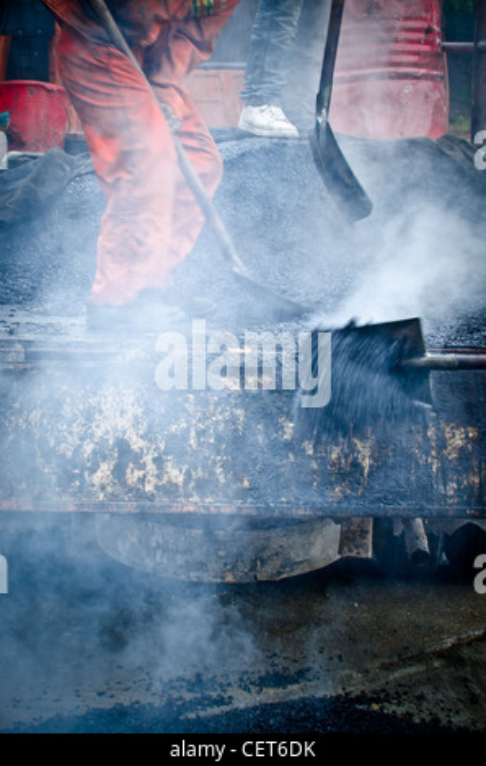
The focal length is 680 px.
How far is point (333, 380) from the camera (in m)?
1.263
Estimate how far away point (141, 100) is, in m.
1.664
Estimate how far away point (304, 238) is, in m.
2.616
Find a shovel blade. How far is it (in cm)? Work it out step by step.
Position in the image: (338, 173)
Edge pixels: (317, 121), (361, 219)
Apparent span = sqrt((361 - 317)^2 + (219 - 121)^2) = 107 px
True span ≈ 32.4 cm
Depth = focal length * true span / apparent span = 680 * 32.4 / 107 = 205.9 cm
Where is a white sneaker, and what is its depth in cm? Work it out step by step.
Position in the image: (266, 123)
Edge pixels: (240, 116), (297, 131)
Apparent span = sqrt((297 - 240)^2 + (131 - 116)^2) = 59 px
True span ≈ 24.8 cm
Depth = focal length * true span / apparent span = 680 * 24.8 / 59 = 285.8 cm
